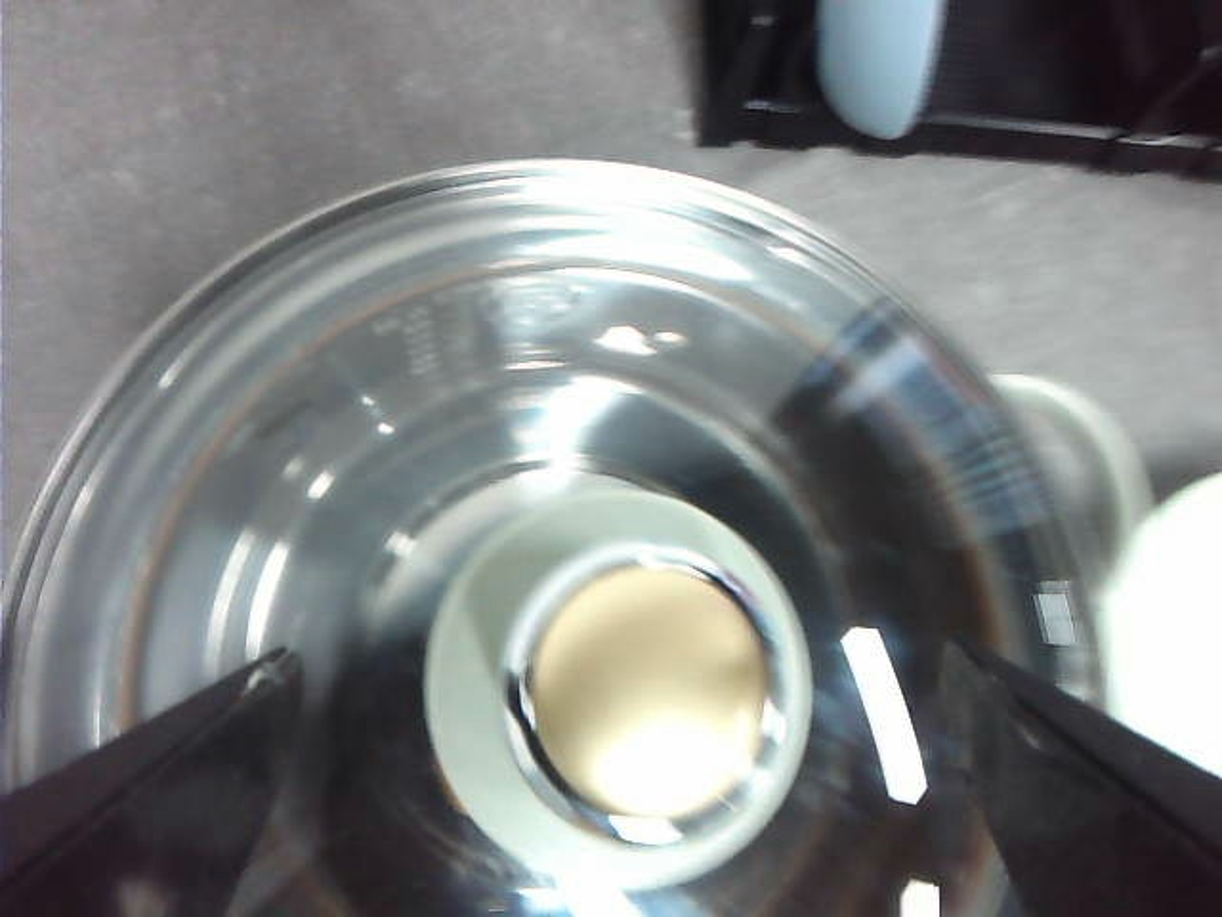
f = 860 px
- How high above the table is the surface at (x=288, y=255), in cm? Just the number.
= 14.3
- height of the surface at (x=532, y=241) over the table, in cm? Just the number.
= 13.2
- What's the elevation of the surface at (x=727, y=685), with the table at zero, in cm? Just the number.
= 19.3
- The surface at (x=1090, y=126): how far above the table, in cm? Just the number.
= 1.9
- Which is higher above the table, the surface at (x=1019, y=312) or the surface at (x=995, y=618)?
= surface at (x=995, y=618)
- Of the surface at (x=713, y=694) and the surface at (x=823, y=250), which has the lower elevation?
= surface at (x=823, y=250)
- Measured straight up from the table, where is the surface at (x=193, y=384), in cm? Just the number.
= 13.6
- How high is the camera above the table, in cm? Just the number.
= 33.4
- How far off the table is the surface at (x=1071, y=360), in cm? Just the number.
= 0.0
